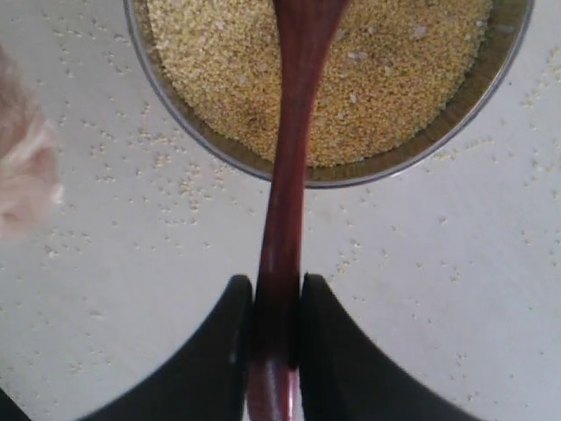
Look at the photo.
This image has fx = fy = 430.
the spoon handle @ (287,202) z distance from camera (centimeters) = 10.7
the millet @ (367,79)/the spot at (505,347) farther from lens = spot at (505,347)
closer: the spot at (553,292) or the spot at (361,153) = spot at (361,153)
